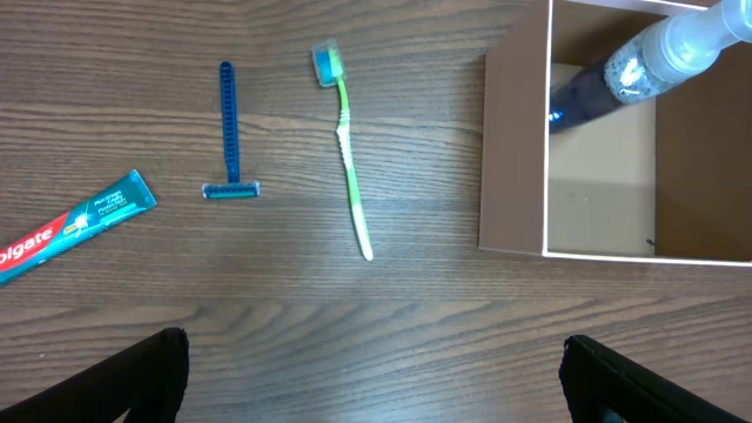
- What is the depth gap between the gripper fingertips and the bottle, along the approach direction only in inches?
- 7.5 inches
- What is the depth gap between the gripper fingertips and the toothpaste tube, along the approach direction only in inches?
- 7.8 inches
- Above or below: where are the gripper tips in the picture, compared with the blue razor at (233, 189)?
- below
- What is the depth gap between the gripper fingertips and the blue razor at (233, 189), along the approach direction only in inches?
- 8.3 inches
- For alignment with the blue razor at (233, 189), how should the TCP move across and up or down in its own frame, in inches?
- left 4.5 inches and down 1.8 inches
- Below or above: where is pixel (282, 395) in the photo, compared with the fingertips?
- below
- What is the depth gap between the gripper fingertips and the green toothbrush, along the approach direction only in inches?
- 10.9 inches
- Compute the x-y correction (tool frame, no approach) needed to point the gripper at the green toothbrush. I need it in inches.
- left 1.7 inches and up 1.8 inches
